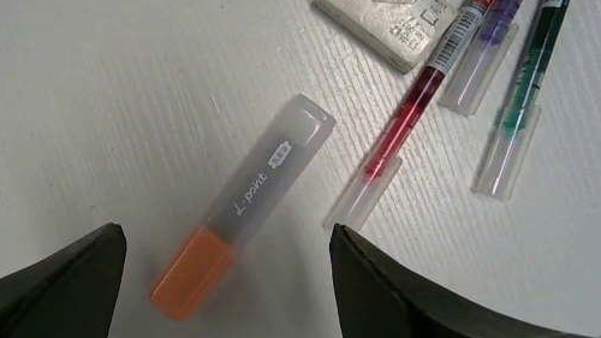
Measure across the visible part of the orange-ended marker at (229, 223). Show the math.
Actual size ≈ 11.5 cm
Opposite edges: (164, 311), (318, 105)
Apparent size = √((318 - 164)² + (311 - 105)²) = 257 px
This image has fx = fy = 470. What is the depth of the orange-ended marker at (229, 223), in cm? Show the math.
Distance = focal length × actual size / apparent size = 470 × 11.5 / 257 = 21.0 cm
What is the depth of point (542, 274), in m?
0.21
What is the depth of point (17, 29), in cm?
23.0
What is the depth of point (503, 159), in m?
0.20
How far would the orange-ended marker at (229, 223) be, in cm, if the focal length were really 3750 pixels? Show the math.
Distance = focal length × actual size / apparent size = 3750 × 11.5 / 257 = 167.8 cm
